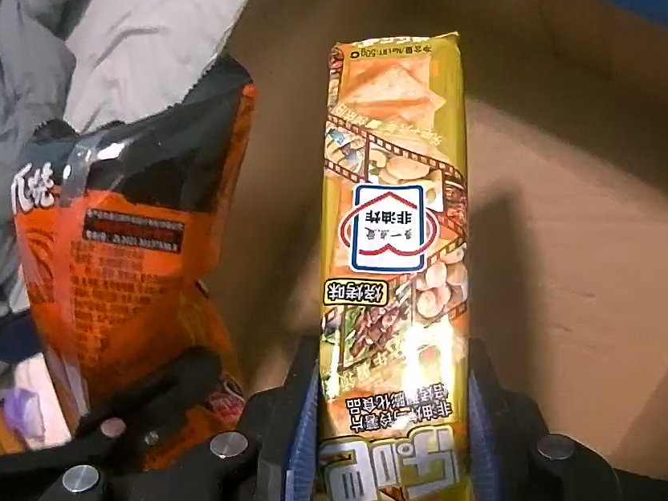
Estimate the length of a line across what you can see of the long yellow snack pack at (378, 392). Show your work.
Actual span ≈ 3.0 cm
Opposite edges: (322, 393), (465, 392)
Apparent span = sqrt((465 - 322)^2 + (393 - 392)^2) = 143 px
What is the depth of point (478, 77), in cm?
25.0
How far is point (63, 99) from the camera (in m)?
0.903
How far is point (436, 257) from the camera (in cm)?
10.9
